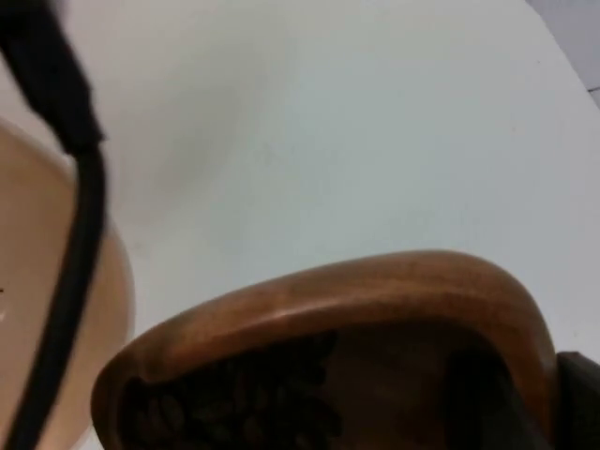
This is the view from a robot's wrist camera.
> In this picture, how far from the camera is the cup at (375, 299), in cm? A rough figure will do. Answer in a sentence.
The cup at (375, 299) sits about 10 centimetres away.
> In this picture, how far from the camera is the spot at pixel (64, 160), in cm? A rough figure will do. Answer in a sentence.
The spot at pixel (64, 160) sits about 31 centimetres away.
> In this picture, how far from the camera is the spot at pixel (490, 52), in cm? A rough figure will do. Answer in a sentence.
The spot at pixel (490, 52) sits about 50 centimetres away.
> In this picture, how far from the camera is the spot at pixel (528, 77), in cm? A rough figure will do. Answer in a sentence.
The spot at pixel (528, 77) sits about 53 centimetres away.
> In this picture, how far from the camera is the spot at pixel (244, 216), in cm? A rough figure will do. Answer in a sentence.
The spot at pixel (244, 216) sits about 37 centimetres away.
